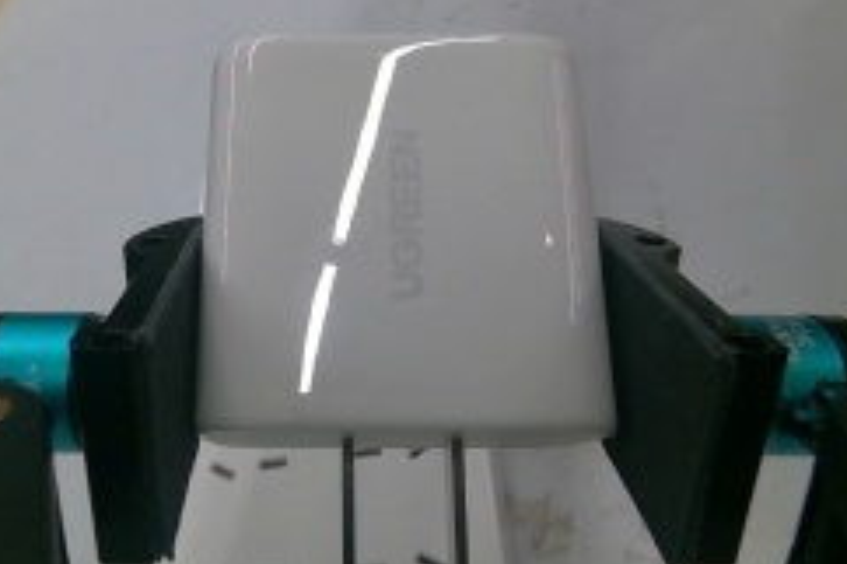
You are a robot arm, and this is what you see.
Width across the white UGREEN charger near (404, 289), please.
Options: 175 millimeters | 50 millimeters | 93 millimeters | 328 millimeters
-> 50 millimeters
